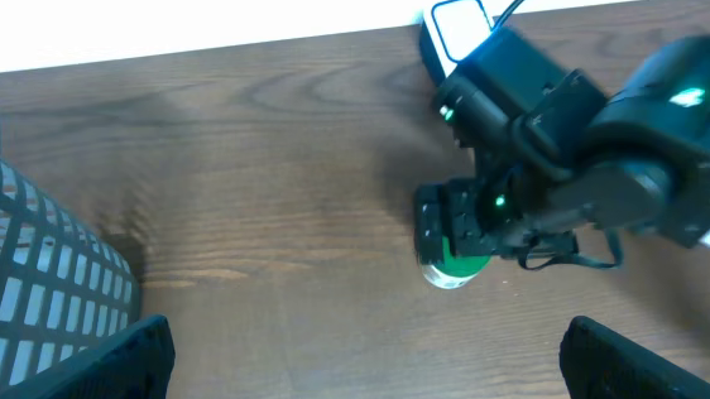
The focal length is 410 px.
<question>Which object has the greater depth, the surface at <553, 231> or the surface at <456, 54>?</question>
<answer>In this photo, of the surface at <553, 231> and the surface at <456, 54>, the more distant one is the surface at <456, 54>.</answer>
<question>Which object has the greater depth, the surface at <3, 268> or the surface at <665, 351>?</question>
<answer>In this photo, of the surface at <3, 268> and the surface at <665, 351>, the more distant one is the surface at <665, 351>.</answer>
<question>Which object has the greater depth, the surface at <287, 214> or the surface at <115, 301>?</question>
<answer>In this photo, of the surface at <287, 214> and the surface at <115, 301>, the more distant one is the surface at <287, 214>.</answer>
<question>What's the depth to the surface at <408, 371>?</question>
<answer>From the viewpoint of this photo, the surface at <408, 371> is 43.6 cm away.</answer>
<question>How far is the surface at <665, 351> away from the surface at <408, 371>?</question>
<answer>The surface at <665, 351> and the surface at <408, 371> are 28.2 cm apart.</answer>
